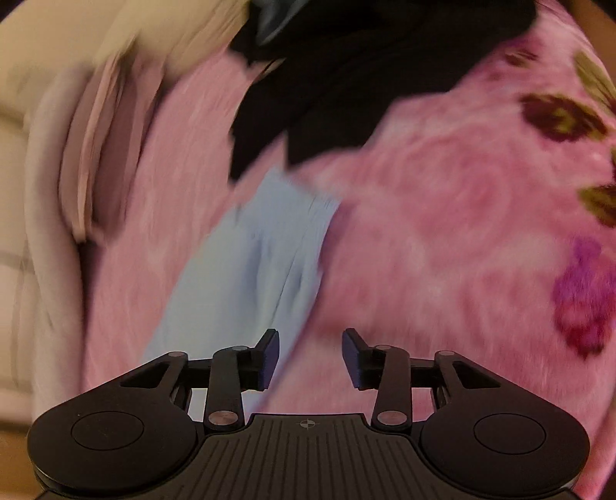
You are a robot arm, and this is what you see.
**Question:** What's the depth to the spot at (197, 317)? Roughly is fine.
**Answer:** I'd estimate 23 centimetres.

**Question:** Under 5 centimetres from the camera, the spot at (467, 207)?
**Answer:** nope

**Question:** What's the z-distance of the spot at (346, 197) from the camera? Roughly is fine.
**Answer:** It's 16 centimetres away.

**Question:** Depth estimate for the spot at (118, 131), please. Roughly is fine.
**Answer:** That's 44 centimetres.

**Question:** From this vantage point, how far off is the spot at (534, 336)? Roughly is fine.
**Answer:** Around 9 centimetres.

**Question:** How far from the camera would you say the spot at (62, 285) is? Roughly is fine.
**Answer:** Its depth is about 45 centimetres.

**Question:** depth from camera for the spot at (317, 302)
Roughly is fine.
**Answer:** Its depth is about 16 centimetres.

